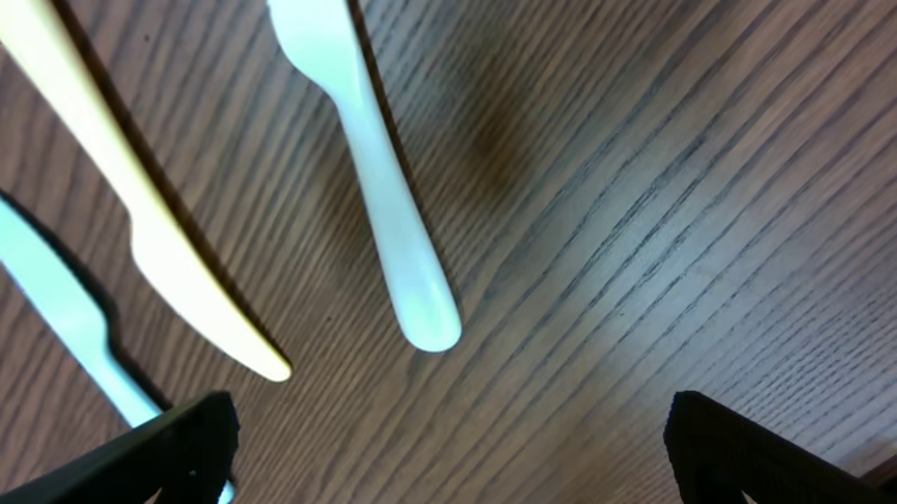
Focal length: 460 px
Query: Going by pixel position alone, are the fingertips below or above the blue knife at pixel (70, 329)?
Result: Below.
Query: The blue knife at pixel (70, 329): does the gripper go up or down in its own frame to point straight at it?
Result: Down.
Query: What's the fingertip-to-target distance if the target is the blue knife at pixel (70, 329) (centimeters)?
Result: About 16.0 cm.
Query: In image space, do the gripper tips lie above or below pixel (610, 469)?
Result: Above.
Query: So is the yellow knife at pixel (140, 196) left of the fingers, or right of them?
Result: Left.
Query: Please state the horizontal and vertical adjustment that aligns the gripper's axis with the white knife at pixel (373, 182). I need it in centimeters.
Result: Left 2.2 cm and up 3.1 cm.
